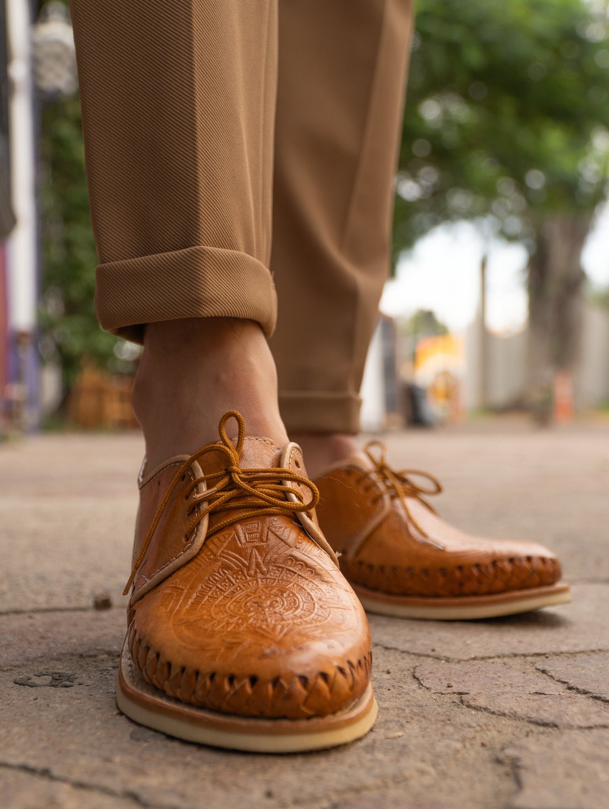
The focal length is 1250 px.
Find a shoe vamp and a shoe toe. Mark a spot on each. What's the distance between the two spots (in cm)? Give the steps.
Shoe vamp: at (256, 606), depth ≈ 53.8 cm
Shoe toe: at (255, 640), depth ≈ 51.1 cm
Difference in the image plane ≈ 1.0 cm
Depth difference = 53.8 - 51.1 = 2.7 cm
Total distance = sqrt(difference in the image plane^2 + depth difference^2) = sqrt(1.0^2 + 2.7^2) = 2.9 cm
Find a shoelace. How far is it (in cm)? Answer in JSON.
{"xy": [233, 489], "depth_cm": 58.8}
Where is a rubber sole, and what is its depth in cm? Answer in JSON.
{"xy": [238, 727], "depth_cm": 48.9}
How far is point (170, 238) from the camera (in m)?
0.596
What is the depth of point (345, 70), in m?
0.805
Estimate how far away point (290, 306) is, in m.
0.818
